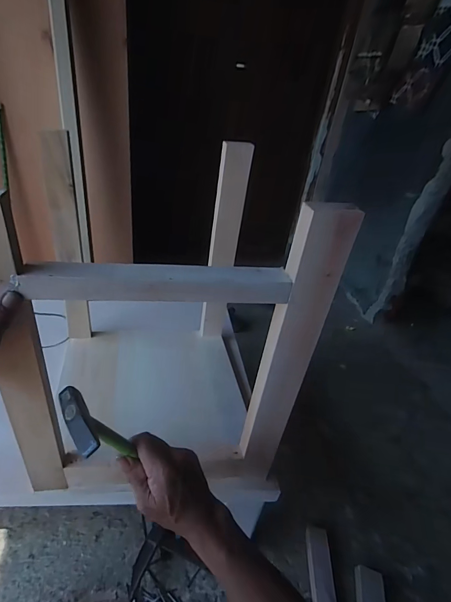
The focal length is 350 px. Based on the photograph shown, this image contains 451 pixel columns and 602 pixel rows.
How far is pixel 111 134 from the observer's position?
1476mm

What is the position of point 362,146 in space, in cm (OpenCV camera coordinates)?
(63.7, -71.6, 189.4)

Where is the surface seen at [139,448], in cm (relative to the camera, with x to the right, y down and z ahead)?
(-9.7, 16.5, 36.0)

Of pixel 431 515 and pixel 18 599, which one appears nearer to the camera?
pixel 18 599

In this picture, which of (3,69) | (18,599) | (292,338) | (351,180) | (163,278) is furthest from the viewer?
(351,180)

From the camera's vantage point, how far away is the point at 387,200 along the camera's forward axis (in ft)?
5.703

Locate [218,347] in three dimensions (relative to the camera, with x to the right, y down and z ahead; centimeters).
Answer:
(-2.5, 12.7, 89.7)

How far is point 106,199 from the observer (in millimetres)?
1563

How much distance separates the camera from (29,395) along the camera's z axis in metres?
0.410

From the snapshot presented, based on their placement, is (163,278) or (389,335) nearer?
(163,278)

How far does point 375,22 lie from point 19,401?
213.5 cm

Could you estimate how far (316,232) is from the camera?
38.2 cm

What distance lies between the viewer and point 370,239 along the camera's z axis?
1.857m

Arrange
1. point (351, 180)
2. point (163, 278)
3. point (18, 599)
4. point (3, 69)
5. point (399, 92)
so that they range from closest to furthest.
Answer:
point (163, 278) → point (18, 599) → point (3, 69) → point (399, 92) → point (351, 180)

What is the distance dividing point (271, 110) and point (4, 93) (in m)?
1.272

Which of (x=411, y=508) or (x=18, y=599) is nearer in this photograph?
(x=18, y=599)

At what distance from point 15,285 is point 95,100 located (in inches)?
53.59

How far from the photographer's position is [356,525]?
91.7 centimetres

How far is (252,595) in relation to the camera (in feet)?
1.059

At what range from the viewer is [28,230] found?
1517 millimetres

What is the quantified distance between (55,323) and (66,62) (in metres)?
0.904

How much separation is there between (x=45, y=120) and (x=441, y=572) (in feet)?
6.392

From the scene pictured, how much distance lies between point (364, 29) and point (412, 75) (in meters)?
0.447
